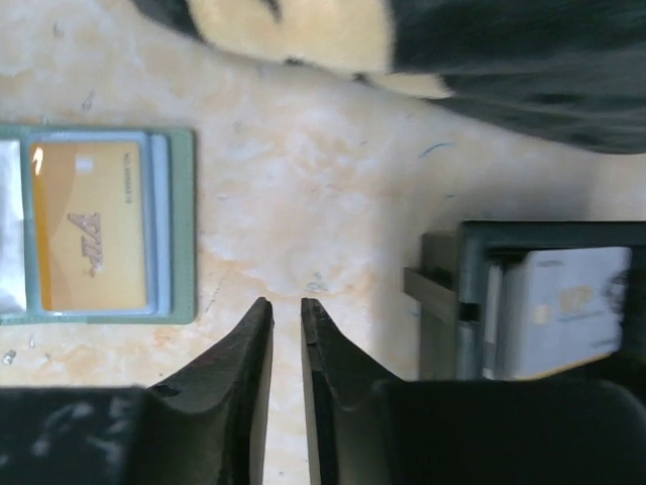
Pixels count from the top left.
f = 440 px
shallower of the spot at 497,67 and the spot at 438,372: the spot at 497,67
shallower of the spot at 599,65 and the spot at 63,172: the spot at 599,65
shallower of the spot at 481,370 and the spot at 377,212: the spot at 481,370
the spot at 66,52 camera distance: 21.8 centimetres
